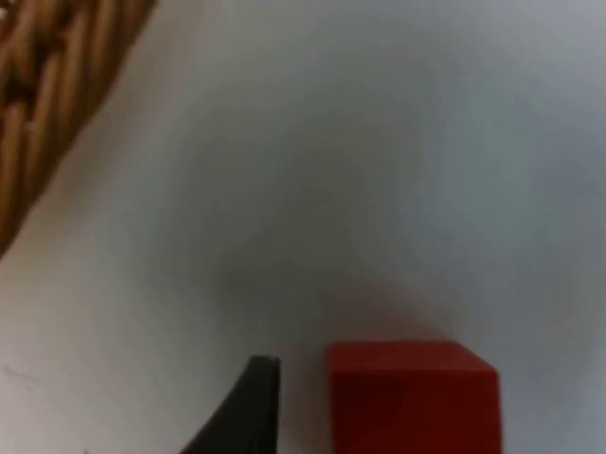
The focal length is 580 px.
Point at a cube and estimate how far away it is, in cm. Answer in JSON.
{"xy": [412, 397], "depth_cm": 17.3}
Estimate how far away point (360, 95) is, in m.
0.228
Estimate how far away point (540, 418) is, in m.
0.220
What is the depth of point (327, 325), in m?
0.225
